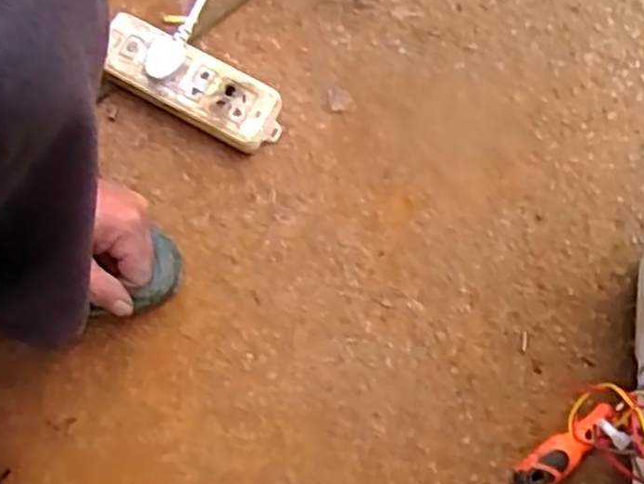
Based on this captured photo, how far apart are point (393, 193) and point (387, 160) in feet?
0.10

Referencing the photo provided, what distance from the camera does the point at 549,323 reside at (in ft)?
2.06

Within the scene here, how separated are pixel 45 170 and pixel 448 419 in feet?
1.37

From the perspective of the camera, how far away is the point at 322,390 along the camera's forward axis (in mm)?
615

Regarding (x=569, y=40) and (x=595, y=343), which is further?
(x=569, y=40)

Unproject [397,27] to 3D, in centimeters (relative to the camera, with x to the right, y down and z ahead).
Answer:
(7.2, -20.6, 70.7)

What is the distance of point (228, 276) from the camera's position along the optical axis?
646 mm

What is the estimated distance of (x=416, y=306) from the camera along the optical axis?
24.96 inches

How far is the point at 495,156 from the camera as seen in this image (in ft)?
2.23

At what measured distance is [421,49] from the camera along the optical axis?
70.1cm

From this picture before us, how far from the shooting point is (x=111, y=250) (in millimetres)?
553

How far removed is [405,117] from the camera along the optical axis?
2.262ft

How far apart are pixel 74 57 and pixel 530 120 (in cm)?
52.7

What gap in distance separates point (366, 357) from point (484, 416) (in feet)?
0.35

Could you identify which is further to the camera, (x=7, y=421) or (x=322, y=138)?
(x=322, y=138)

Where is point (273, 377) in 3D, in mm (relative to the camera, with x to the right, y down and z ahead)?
(-40, 114, 620)

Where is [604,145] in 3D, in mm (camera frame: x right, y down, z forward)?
(256, -88, 672)

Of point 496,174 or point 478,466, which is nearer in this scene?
point 478,466

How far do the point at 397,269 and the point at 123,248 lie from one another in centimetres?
23.4

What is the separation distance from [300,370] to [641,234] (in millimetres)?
317

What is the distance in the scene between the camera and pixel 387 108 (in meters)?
0.69
